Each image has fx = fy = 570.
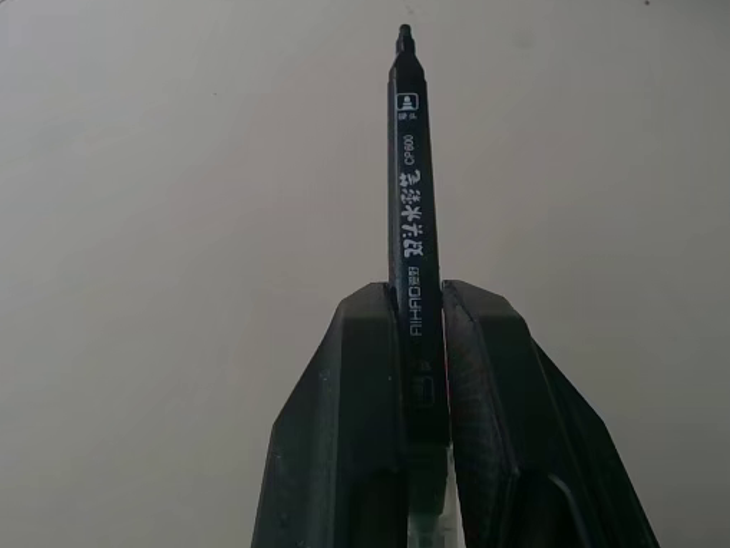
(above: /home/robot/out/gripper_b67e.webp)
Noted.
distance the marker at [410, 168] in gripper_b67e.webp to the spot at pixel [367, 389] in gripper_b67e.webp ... 2.0 inches.
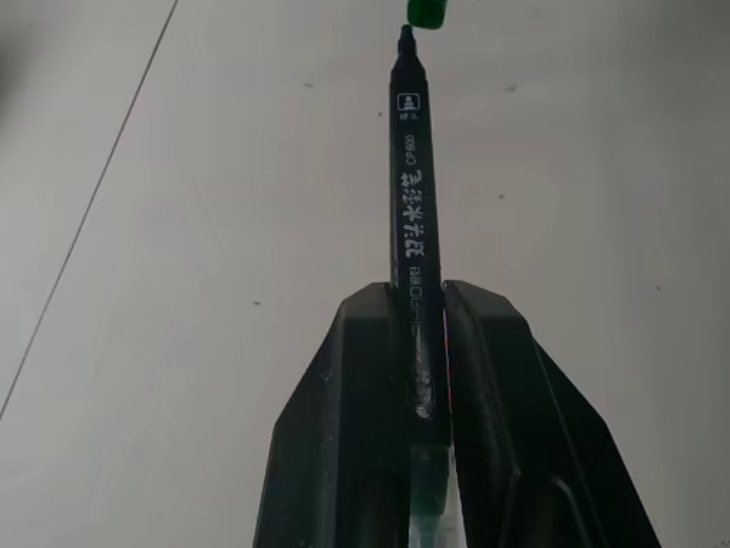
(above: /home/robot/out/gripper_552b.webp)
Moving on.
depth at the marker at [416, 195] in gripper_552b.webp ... 4.2 inches.
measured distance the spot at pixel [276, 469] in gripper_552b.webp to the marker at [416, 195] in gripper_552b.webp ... 2.3 inches.
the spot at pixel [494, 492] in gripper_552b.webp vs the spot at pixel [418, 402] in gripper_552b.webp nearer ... The spot at pixel [494, 492] in gripper_552b.webp.
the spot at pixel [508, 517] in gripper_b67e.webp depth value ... 2.4 inches.
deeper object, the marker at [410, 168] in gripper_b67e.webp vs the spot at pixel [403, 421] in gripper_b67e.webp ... The marker at [410, 168] in gripper_b67e.webp.
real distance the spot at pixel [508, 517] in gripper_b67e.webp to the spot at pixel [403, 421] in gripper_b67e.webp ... 0.6 inches.
